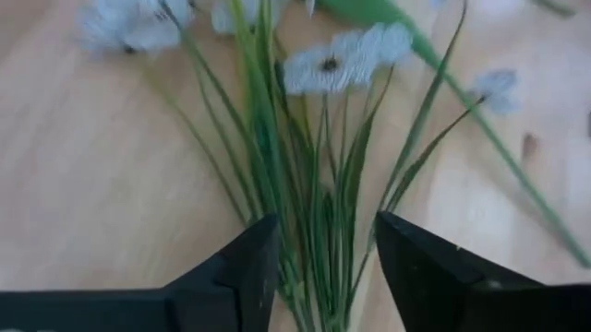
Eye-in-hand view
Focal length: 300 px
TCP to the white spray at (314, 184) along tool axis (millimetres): 50
